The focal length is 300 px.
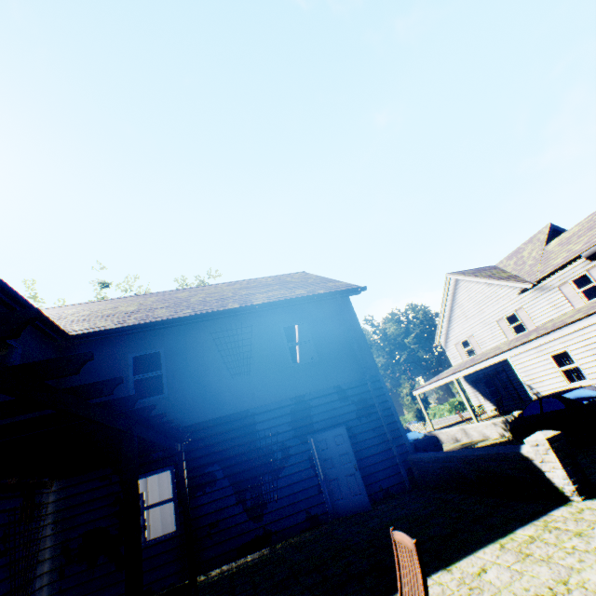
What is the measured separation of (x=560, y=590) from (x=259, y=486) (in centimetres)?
695

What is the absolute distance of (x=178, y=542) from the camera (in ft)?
24.7

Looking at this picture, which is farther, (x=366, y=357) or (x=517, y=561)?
(x=366, y=357)

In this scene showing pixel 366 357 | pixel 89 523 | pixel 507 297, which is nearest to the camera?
pixel 89 523

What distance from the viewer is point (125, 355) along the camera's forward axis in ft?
31.1

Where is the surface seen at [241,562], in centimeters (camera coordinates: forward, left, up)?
(723, 137, -643)

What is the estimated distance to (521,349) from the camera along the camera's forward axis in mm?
15742

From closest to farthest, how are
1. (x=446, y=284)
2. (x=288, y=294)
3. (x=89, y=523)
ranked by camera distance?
(x=89, y=523) → (x=288, y=294) → (x=446, y=284)

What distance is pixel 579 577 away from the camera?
10.4 feet

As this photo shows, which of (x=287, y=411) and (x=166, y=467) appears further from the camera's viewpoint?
(x=287, y=411)

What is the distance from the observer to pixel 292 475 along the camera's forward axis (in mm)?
8711

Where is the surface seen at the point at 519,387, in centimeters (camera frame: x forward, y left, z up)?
(2153, -1598, -649)

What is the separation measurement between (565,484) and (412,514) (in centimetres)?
315

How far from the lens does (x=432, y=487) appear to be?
8.43 m

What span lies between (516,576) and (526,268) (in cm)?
2304

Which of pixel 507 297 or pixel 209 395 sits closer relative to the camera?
pixel 209 395

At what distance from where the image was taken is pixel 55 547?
709 cm

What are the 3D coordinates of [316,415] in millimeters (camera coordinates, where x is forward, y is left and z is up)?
(9648, -588, -3814)

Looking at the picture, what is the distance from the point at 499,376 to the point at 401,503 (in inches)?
776

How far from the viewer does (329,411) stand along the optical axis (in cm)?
980

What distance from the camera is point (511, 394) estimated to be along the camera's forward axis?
2217 centimetres

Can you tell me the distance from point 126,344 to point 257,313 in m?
4.39

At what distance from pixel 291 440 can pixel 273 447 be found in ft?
1.96
